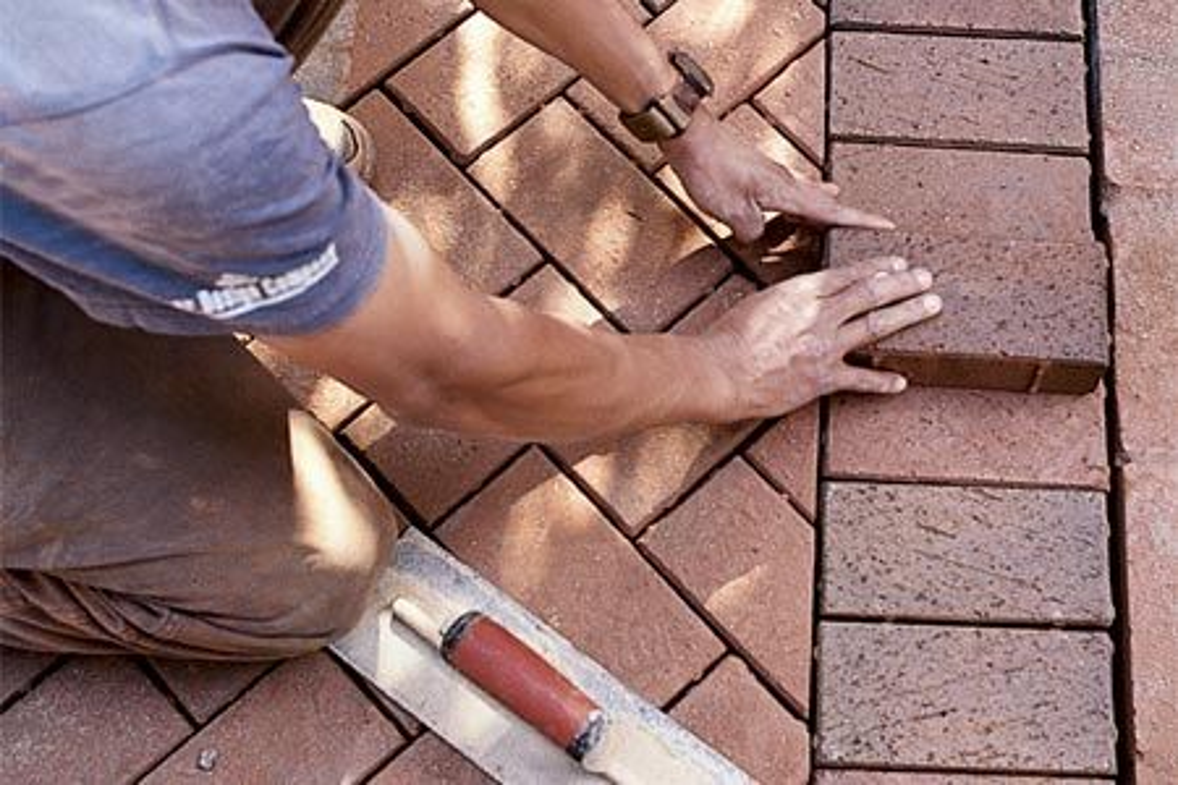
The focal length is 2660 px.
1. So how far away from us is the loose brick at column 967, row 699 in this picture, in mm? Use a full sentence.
The estimated depth of the loose brick at column 967, row 699 from the camera is 1825 millimetres.
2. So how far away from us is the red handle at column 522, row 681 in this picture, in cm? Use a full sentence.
Measured from the camera, the red handle at column 522, row 681 is 180.1 centimetres away.
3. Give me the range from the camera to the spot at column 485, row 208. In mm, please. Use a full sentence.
The spot at column 485, row 208 is at a depth of 2029 millimetres.
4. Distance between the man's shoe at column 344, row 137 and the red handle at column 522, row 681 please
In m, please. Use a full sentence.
Going straight from the man's shoe at column 344, row 137 to the red handle at column 522, row 681 covers 0.462 metres.
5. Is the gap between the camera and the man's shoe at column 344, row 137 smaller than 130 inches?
Yes
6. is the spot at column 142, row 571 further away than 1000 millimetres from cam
Yes
